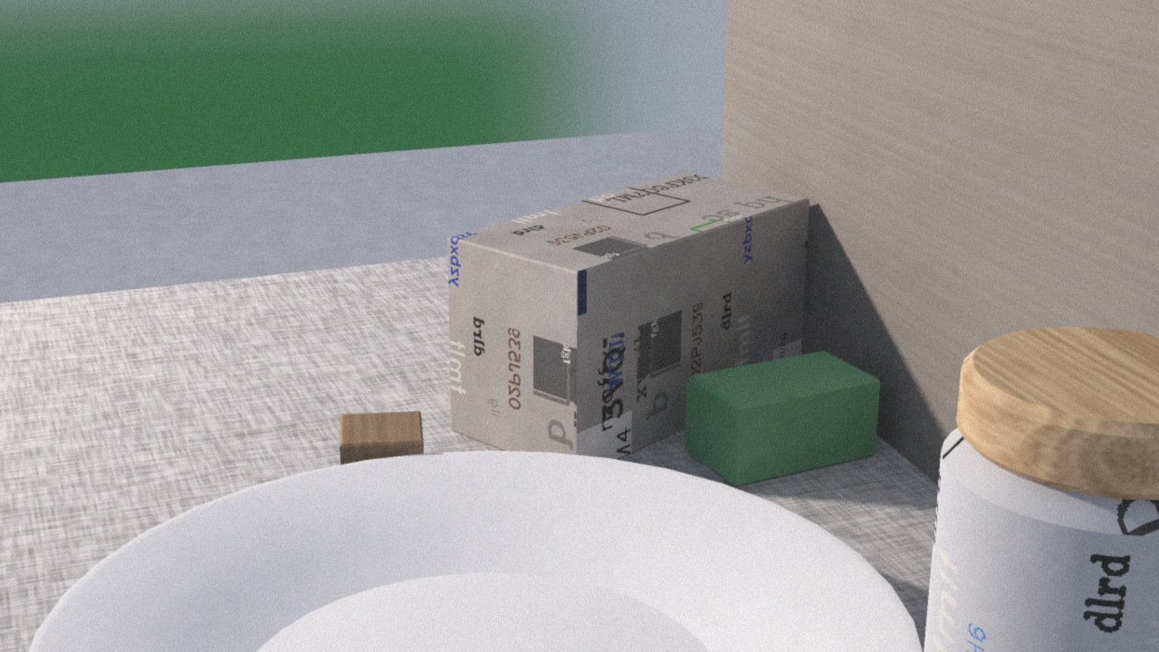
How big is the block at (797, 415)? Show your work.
Physical size ≈ 6.9 cm
Endpoints: (686, 436), (879, 400)
Size in the image = sqrt((879 - 686)^2 + (436 - 400)^2) = 196 px
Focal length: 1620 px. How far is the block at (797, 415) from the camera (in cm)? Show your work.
Distance from the camera = focal length * physical size / size in the image = 1620 * 6.9 / 196 = 57.0 cm
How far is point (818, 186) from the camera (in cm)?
62.5
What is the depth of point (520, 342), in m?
0.559
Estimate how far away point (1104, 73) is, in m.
0.442
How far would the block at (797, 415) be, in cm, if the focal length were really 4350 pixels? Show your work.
Distance from the camera = focal length * physical size / size in the image = 4350 * 6.9 / 196 = 153.1 cm
